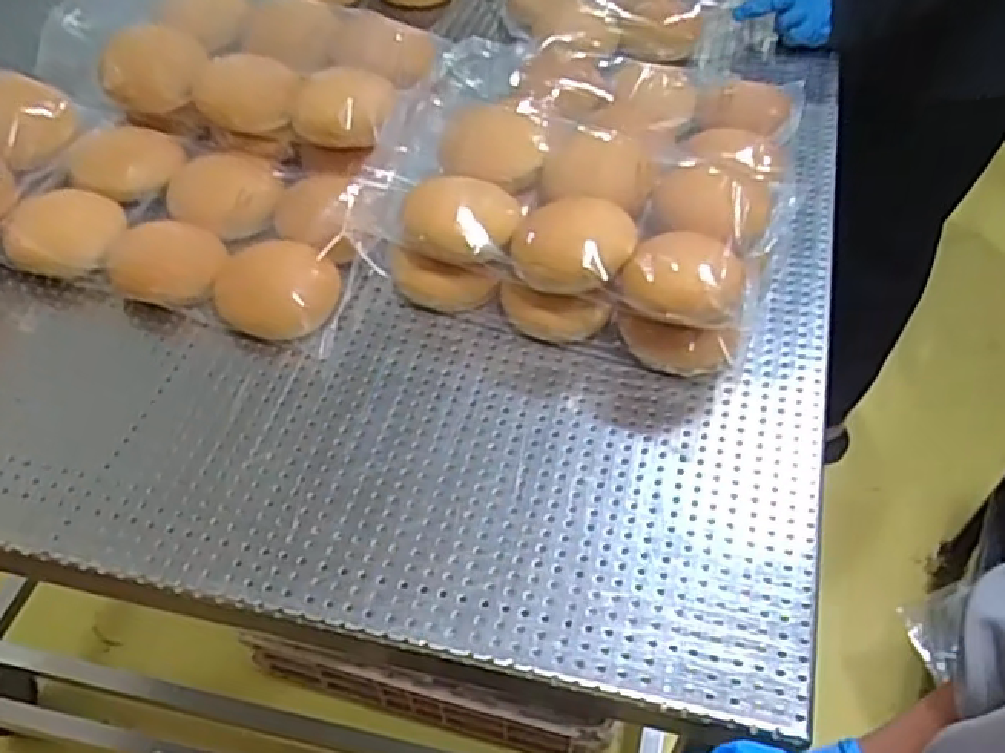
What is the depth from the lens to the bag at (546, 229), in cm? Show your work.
Edge pixels: (377, 139), (777, 246)
Actual span across the view ≈ 39.5 cm
Span in the image = √((777 - 377)² + (246 - 139)²) = 414 px
Focal length ≈ 880 px
Distance = focal length · actual span / span in the image = 880 · 39.5 / 414 = 84.0 cm
